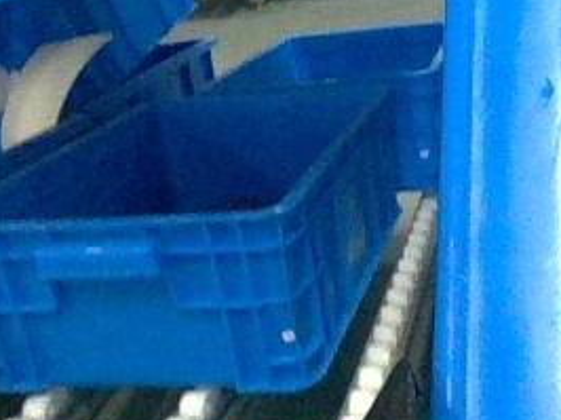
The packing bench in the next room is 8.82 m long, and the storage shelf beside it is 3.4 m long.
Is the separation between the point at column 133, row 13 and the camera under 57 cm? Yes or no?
No
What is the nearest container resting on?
A roller conveyor
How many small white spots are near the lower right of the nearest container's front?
One
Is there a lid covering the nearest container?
No
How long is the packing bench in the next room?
8.82 m
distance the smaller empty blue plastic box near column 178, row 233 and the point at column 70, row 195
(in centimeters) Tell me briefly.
My estimate is 29.2 cm.
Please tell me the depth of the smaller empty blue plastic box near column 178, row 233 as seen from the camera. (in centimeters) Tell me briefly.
That's 67.8 cm.
